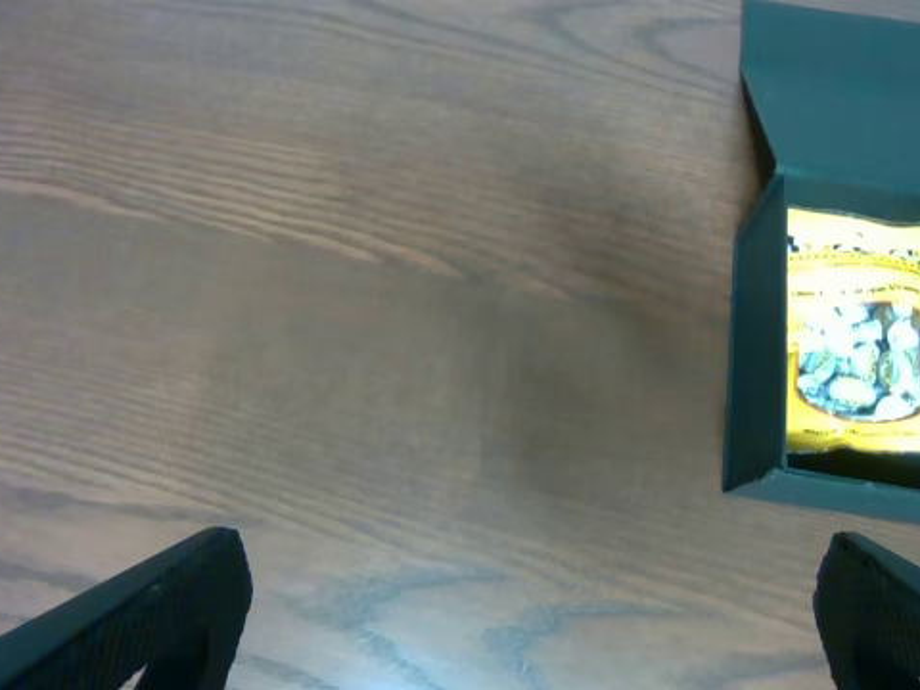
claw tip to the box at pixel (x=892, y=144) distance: 436mm
